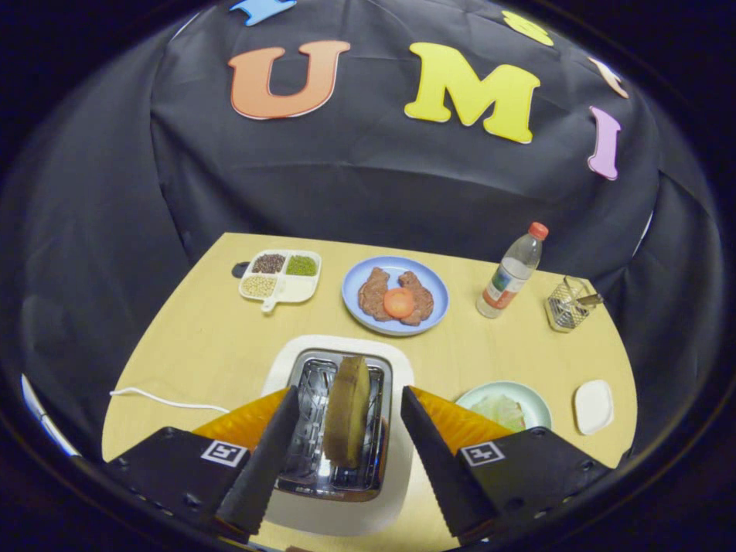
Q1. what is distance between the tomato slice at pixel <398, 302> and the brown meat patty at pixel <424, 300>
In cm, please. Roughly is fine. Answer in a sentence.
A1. They're about 6cm apart.

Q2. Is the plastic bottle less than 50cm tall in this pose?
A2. Yep

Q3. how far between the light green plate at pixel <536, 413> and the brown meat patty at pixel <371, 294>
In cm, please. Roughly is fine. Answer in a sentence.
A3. I get 40cm.

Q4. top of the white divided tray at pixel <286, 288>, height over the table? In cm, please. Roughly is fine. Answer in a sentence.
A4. It reaches 2cm.

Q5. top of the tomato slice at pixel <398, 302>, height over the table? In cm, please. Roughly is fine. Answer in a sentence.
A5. It reaches 3cm.

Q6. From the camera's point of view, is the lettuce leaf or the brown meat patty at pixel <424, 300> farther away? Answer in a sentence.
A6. The brown meat patty is the more distant one.

